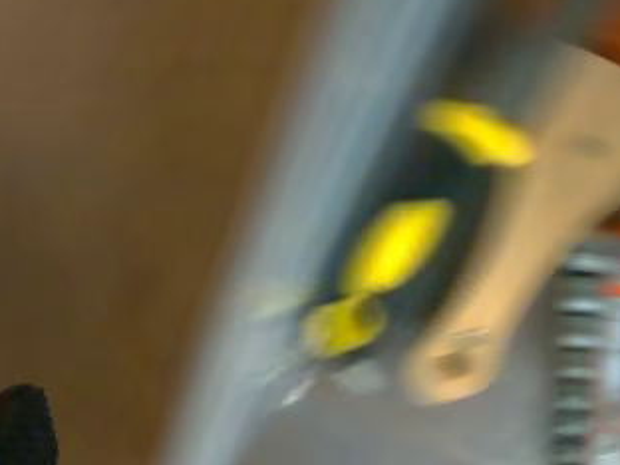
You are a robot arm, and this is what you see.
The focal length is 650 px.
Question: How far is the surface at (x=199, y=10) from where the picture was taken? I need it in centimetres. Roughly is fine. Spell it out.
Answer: twenty-four centimetres

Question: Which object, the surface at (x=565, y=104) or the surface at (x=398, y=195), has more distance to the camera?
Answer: the surface at (x=398, y=195)

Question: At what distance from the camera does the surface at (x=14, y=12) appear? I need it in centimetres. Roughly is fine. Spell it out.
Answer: twenty-six centimetres

